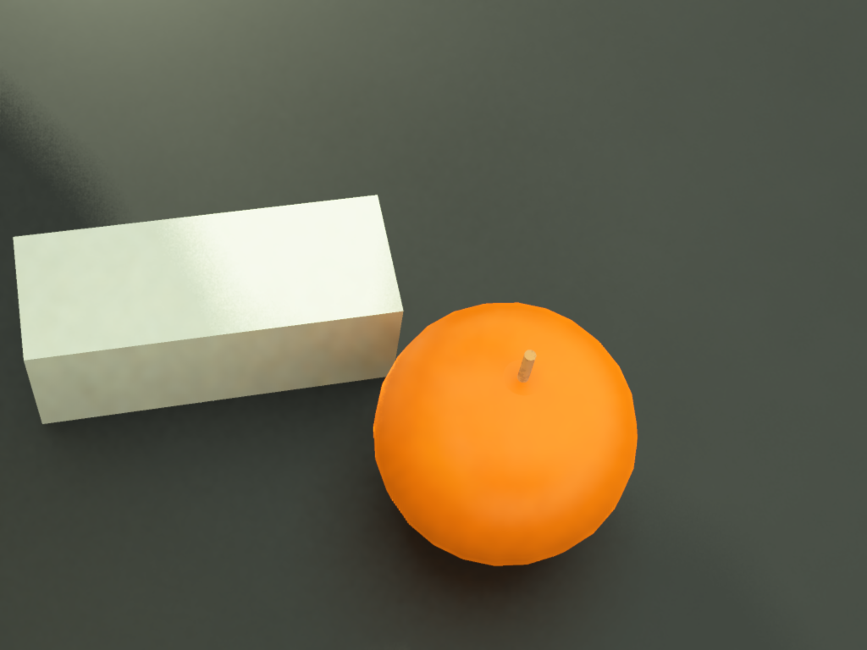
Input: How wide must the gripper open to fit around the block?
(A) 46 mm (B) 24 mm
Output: (A)
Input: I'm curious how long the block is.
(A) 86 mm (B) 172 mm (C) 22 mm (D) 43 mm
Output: (A)
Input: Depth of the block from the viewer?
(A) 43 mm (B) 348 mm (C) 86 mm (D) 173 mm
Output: (B)
